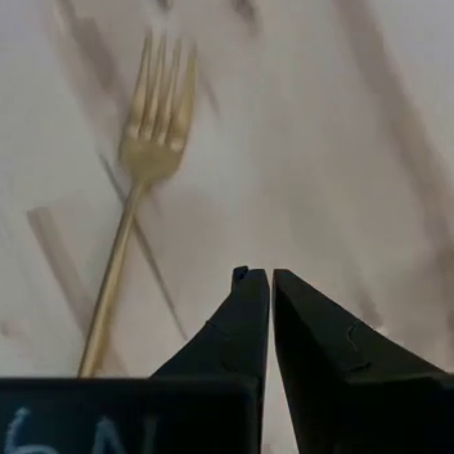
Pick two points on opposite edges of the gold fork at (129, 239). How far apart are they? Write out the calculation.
Actual size: about 15.4 cm
Edges: (99, 367), (178, 35)
Size in pixels = sqrt((178 - 99)^2 + (367 - 35)^2) = 341 px
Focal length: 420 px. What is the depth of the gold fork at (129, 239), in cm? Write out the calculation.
Distance from the camera = focal length * actual size / size in pixels = 420 * 15.4 / 341 = 19.0 cm
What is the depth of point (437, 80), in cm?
17.4
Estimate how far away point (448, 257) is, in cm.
18.3
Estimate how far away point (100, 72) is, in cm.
18.0
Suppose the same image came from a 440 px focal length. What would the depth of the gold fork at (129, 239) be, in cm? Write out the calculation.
Distance from the camera = focal length * actual size / size in pixels = 440 * 15.4 / 341 = 19.9 cm
